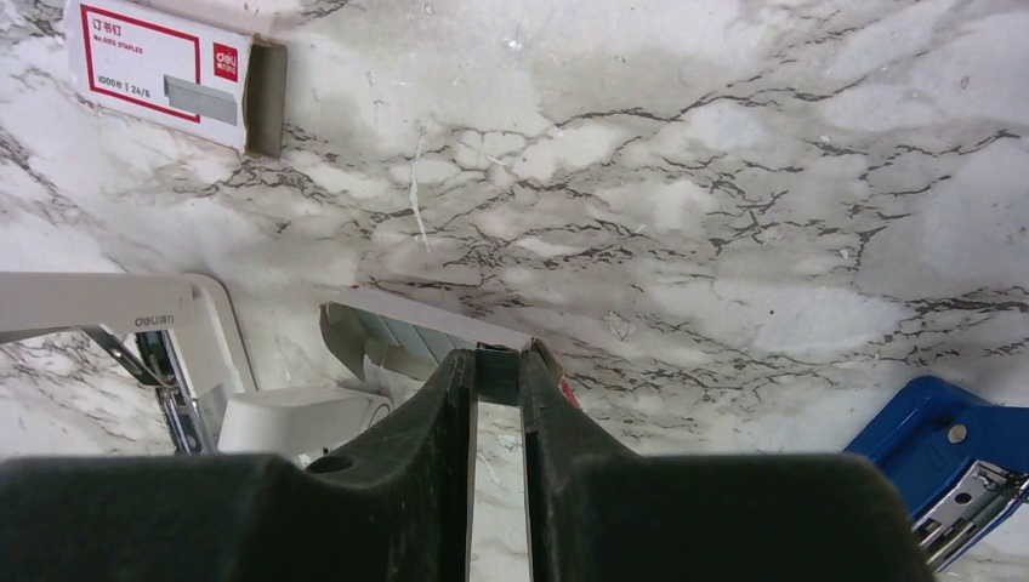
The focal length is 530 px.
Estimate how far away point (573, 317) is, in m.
0.186
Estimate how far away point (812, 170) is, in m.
0.152
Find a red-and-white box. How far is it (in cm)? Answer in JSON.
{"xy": [191, 75], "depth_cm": 16.9}
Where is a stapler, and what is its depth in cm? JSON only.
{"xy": [944, 441], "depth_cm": 15.2}
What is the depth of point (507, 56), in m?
0.160
